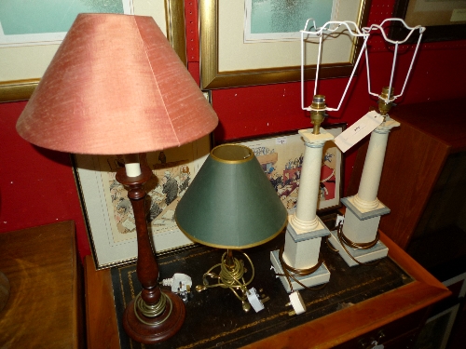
**Question:** The brass table lamp at pixel (231, 213) and the cream column lamp base at pixel (306, 221): which is further from the camera?
[A] the cream column lamp base
[B] the brass table lamp
**Answer:** [A]

**Question:** Estimate depth: the paper label tag at pixel (358, 130).
[A] 92.9 centimeters
[B] 48.5 centimeters
[C] 178.0 centimeters
**Answer:** [A]

**Question:** At what distance from the camera does point (42, 200) appear?
[A] 93.9 centimeters
[B] 205.7 centimeters
[C] 450.4 centimeters
**Answer:** [A]

**Question:** Which one is closer to the lens, the white plug at pixel (179, 283) or point (188, 226), in this image?
[A] the white plug at pixel (179, 283)
[B] point (188, 226)
**Answer:** [B]

**Question:** does point (418, 285) sit further than 80 centimeters away from the lens
[A] No
[B] Yes
**Answer:** [B]

**Question:** quick q: the brass lamp fitting at pixel (318, 113) under 100 centimeters from the cam?
[A] No
[B] Yes
**Answer:** [B]

**Question:** More than 180 centimeters between the camera and point (255, 5)?
[A] No
[B] Yes
**Answer:** [A]

